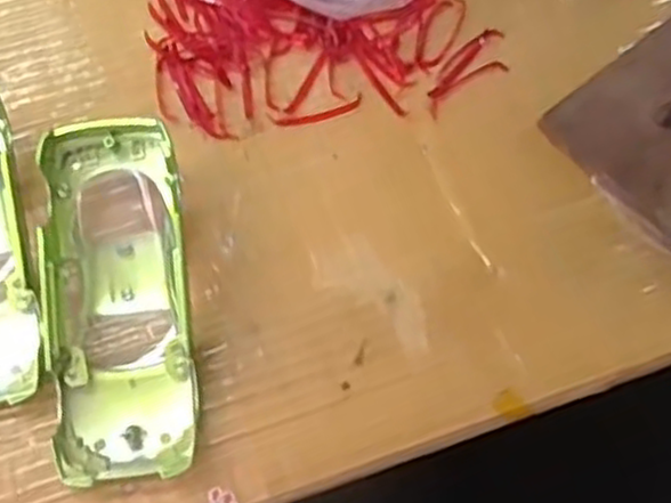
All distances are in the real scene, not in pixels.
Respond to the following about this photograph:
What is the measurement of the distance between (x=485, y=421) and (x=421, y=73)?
15.7cm

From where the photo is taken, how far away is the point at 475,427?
1.067 feet

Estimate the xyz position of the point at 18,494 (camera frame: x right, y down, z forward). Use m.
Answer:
(-0.116, 0.089, 0.297)

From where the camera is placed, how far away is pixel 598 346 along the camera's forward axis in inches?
13.41

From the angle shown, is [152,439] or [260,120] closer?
[152,439]

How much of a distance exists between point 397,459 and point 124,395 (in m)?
0.107

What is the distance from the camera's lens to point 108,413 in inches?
12.07

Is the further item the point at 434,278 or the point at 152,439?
the point at 434,278

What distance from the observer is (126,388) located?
310 millimetres

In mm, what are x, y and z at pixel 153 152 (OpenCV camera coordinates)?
(-75, -40, 324)

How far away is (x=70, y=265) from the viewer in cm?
31.8

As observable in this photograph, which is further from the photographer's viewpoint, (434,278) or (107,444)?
(434,278)

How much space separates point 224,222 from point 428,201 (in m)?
0.089

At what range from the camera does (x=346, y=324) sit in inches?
13.06

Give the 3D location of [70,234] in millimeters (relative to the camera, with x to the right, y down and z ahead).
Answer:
(-107, -7, 318)

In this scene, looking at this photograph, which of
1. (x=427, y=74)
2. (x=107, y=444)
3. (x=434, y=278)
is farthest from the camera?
(x=427, y=74)

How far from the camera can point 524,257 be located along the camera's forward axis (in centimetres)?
35.1

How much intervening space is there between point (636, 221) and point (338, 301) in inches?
5.18

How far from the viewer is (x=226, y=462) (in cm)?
30.9

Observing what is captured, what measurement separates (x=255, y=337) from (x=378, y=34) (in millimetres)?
156

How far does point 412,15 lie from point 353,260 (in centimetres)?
12.9

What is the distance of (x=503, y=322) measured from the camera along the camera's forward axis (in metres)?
0.339

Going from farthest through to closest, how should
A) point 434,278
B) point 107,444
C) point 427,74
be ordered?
1. point 427,74
2. point 434,278
3. point 107,444
